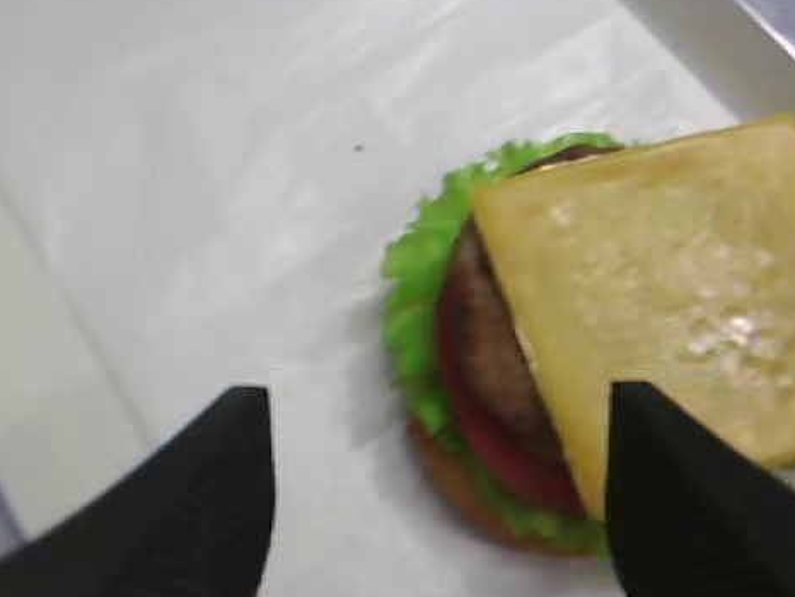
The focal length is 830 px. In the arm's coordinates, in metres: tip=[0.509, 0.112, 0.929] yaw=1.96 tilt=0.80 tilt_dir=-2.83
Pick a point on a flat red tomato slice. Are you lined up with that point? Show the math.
Flat red tomato slice: pixel (485, 434)
Spot straight below the gripper: (407, 524)
Offset right in the image ≈ 0.016 m
Offset up in the image ≈ 0.016 m
Image right, in the arm's axes = (cos(yaw), sin(yaw)) = (cos(1.96), sin(1.96)) = (-0.379, 0.925)
Image up, in the arm's axes = (-sin(yaw), cos(yaw)) = (-0.925, -0.379)
Move = offset right × image right + offset up × image up = 0.016 × (-0.379, 0.925) + 0.016 × (-0.925, -0.379) = (-0.021, 0.009) m
Target = tip + move = (0.509, 0.112) + (-0.021, 0.009) = (0.488, 0.121) m
Length of the move = √((-0.021)² + 0.009²) = 0.023 m
Lined up (within 0.02 m)? 0.023 ≥ 0.02, so no
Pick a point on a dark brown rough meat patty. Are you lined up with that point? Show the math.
Dark brown rough meat patty: pixel (490, 341)
Spot straight below the gripper: (407, 524)
Offset right in the image ≈ 0.017 m
Offset up in the image ≈ 0.035 m
Image right, in the arm's axes = (cos(yaw), sin(yaw)) = (cos(1.96), sin(1.96)) = (-0.379, 0.925)
Image up, in the arm's axes = (-sin(yaw), cos(yaw)) = (-0.925, -0.379)
Move = offset right × image right + offset up × image up = 0.017 × (-0.379, 0.925) + 0.035 × (-0.925, -0.379) = (-0.039, 0.002) m
Target = tip + move = (0.509, 0.112) + (-0.039, 0.002) = (0.470, 0.114) m
Length of the move = √((-0.039)² + 0.002²) = 0.039 m
Lined up (within 0.02 m)? 0.039 ≥ 0.02, so no
